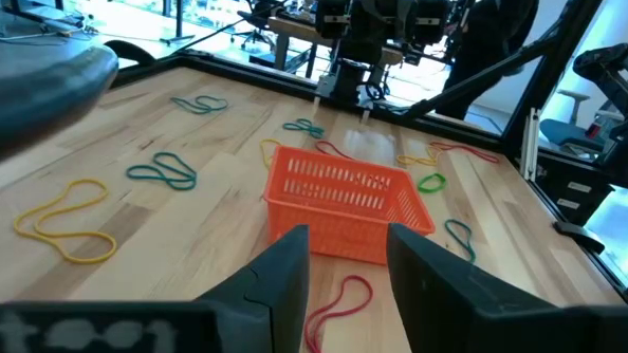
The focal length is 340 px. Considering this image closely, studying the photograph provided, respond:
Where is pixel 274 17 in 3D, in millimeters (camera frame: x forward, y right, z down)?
(2055, -237, -951)

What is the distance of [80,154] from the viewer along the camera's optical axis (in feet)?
1.242

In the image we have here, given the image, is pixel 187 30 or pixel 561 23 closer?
pixel 561 23

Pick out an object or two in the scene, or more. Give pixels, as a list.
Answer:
- red band [334, 302]

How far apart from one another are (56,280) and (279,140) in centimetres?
34.1

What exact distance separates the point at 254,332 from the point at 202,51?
86.5 centimetres

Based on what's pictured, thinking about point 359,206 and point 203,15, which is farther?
point 203,15

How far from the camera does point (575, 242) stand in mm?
455

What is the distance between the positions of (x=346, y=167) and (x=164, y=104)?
0.339 metres

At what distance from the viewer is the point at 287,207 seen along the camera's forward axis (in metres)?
0.282

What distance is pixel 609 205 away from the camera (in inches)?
25.35

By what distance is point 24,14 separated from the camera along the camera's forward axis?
3771 mm

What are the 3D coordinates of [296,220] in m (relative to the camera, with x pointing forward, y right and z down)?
(0.291, -0.015, 0.037)

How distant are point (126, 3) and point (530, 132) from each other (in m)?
5.473

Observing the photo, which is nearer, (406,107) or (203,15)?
(406,107)

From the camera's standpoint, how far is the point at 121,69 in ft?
1.959

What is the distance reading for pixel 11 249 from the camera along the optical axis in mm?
254

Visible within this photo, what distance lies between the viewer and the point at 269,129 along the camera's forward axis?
0.558 metres
